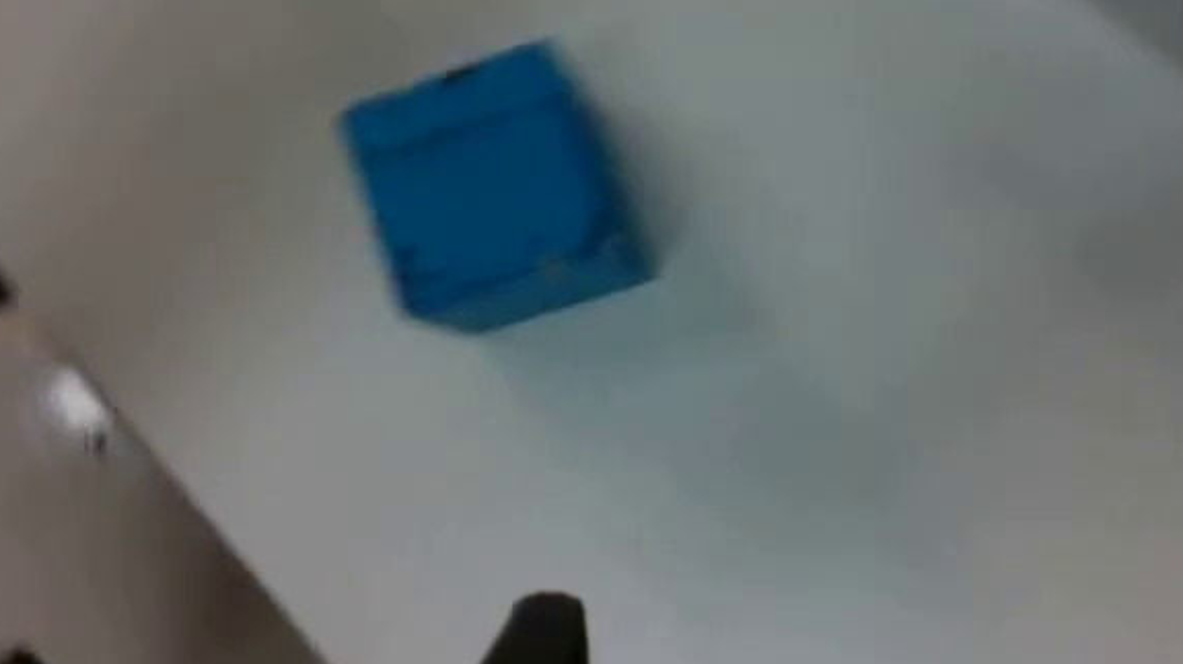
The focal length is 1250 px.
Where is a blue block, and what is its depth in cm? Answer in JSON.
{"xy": [505, 225], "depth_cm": 26.6}
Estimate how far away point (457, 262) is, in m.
0.267
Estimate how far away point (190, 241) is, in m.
0.330
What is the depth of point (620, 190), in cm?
31.2
